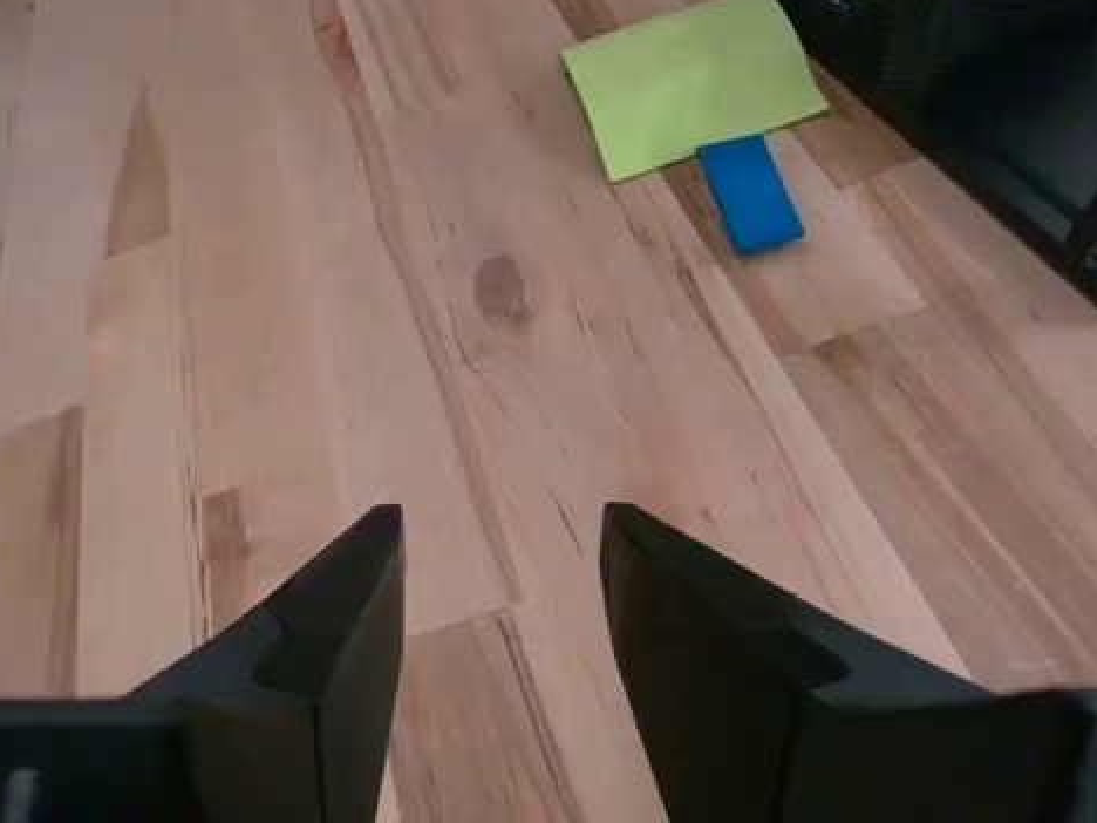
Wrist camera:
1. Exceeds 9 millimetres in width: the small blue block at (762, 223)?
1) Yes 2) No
1
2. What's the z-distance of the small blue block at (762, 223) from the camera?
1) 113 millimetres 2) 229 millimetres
2
